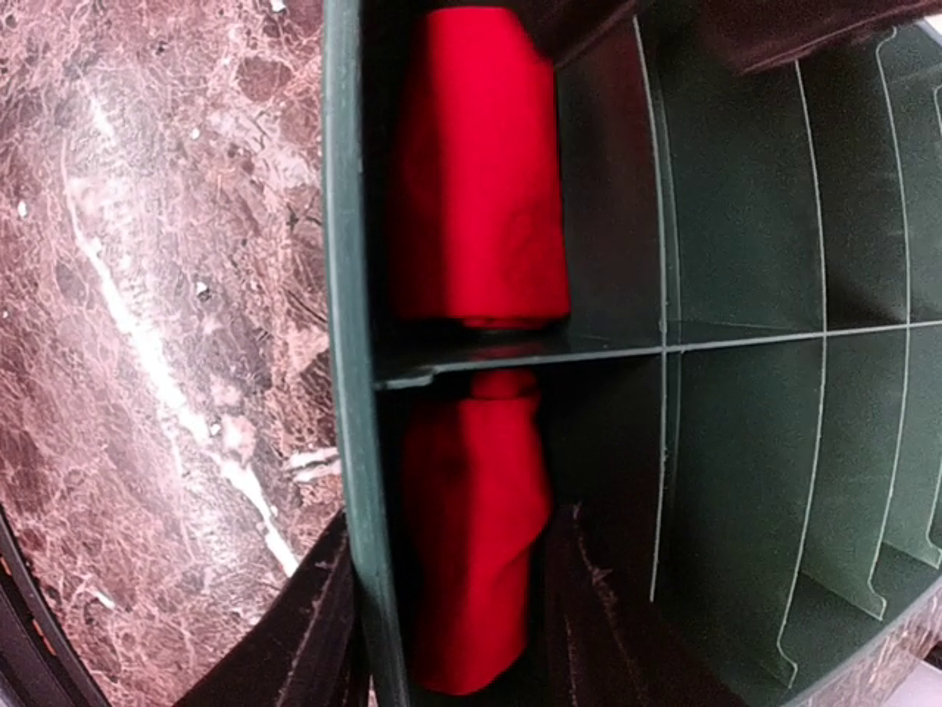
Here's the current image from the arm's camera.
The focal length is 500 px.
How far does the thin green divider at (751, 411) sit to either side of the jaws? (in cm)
Maybe 9.0 centimeters right.
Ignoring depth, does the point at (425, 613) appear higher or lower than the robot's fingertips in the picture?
The point at (425, 613) is lower in the picture.
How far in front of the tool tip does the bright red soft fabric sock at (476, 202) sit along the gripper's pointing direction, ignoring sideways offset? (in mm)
That'd be 56 millimeters.
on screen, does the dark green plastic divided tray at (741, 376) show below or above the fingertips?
The dark green plastic divided tray at (741, 376) appears above the fingertips in the photo.
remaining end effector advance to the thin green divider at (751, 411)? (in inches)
About 2.2 inches, forward only.
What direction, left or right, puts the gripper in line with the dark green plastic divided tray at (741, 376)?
Right for the dark green plastic divided tray at (741, 376).
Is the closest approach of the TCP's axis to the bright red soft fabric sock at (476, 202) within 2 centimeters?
No
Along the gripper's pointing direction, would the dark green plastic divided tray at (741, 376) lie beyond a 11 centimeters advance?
No
